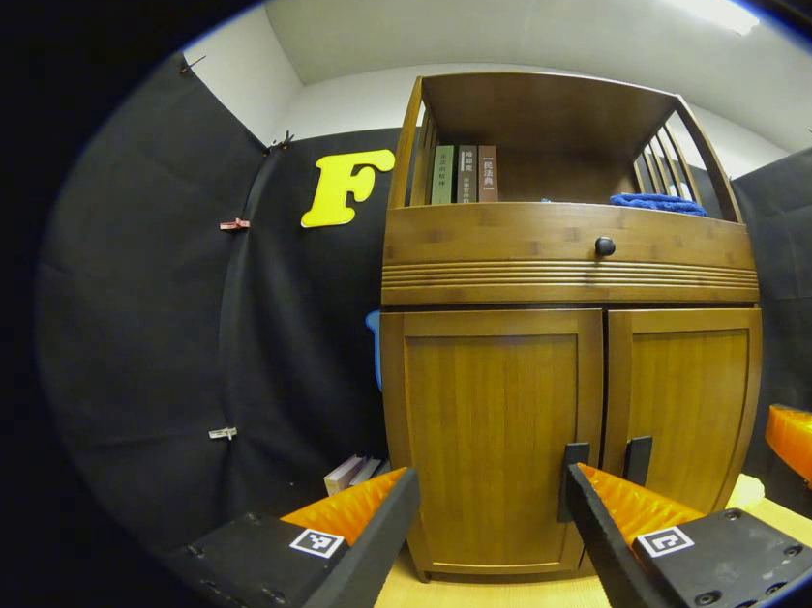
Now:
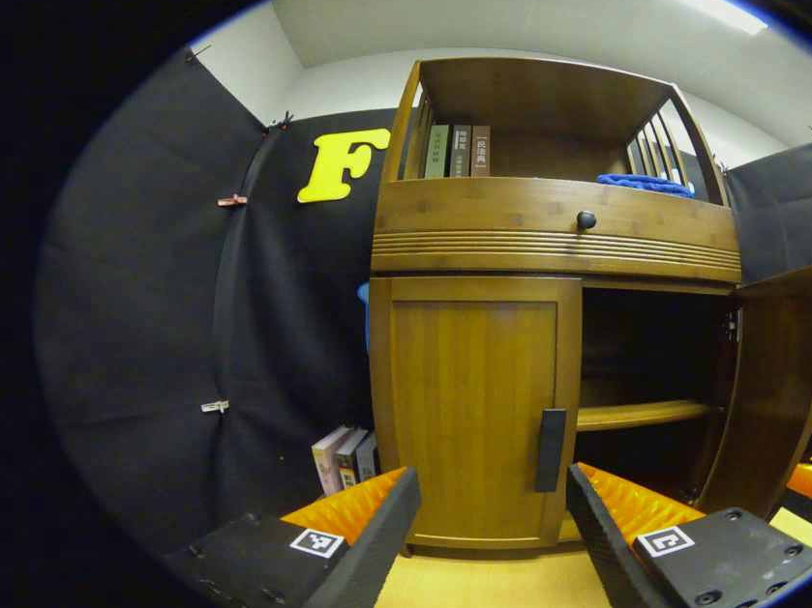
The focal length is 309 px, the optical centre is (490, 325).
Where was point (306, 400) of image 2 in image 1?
[315, 428]
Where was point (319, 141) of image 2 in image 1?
[321, 163]
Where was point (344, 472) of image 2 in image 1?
hidden
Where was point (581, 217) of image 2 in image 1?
[599, 243]
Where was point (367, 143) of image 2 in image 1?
[370, 165]
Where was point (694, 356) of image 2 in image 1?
hidden
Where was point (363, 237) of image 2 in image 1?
[370, 264]
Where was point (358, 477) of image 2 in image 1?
hidden
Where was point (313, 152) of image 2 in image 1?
[315, 174]
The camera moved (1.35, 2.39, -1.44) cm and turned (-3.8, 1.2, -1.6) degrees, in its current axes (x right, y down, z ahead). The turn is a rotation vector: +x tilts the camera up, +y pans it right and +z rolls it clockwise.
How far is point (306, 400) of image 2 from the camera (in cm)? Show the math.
Same point in image 1: (315, 428)
Lens distortion: too large to triangulate
Depth ≈ 80.7 cm
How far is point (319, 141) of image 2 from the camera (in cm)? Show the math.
Same point in image 1: (321, 163)
Lens distortion: too large to triangulate
Depth ≈ 76.1 cm
